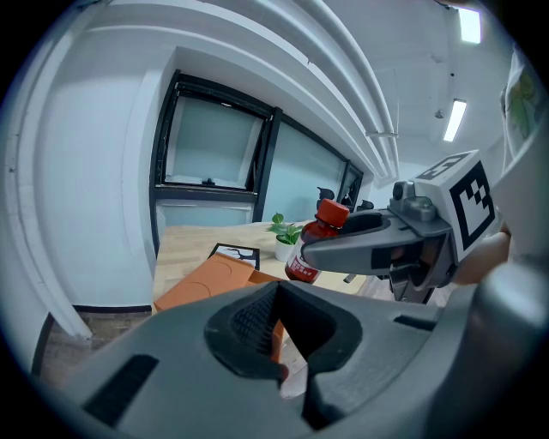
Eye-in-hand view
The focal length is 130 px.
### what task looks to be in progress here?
A second gripper seems to be holding or handling a red-capped bottle over the table.

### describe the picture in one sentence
A fisheye view from a grey gripper shows another gripper with a black-and-white marker by a red-capped bottle, with an orange box and a potted plant on a table near dark-framed windows.

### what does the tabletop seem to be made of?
It looks like light-coloured wood or a wood-look laminate.

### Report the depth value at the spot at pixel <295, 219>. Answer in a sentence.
In this image, the depth of the spot at pixel <295, 219> is roughly 72.1 inches.

